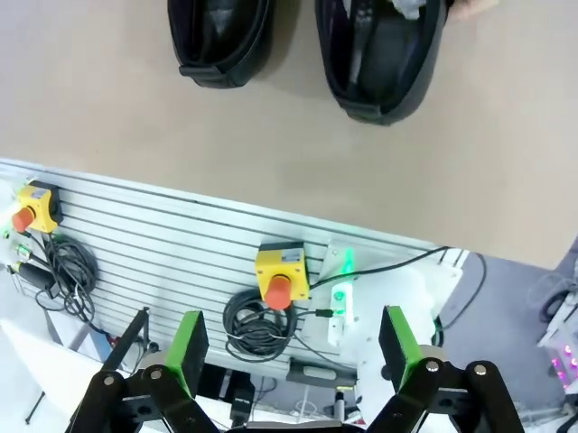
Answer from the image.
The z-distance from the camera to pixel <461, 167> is 0.287 m.
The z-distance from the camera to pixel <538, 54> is 0.214 m.
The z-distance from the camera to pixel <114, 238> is 0.559 m.
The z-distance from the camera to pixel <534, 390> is 2.006 m.
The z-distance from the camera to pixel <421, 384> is 0.084 m.
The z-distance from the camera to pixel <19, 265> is 0.605 m.
